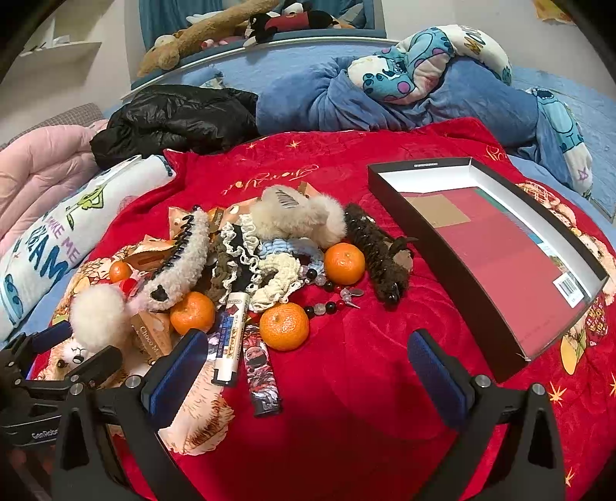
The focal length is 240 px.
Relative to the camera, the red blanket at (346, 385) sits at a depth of 5.5in.
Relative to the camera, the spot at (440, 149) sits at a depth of 16.6in.
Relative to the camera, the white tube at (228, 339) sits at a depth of 6.6in.
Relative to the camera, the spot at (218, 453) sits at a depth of 4.3in.
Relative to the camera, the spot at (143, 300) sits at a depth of 6.0in.
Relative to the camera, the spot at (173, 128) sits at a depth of 21.6in.
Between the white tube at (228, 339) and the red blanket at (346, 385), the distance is 3.7in.
